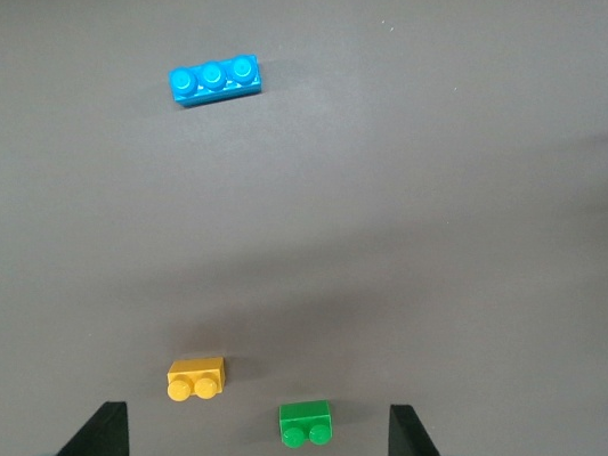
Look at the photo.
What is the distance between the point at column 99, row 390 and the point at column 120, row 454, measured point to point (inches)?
18.2 inches.
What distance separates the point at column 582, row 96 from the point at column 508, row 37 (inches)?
4.6 inches.
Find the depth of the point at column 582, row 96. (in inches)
21.4 inches.
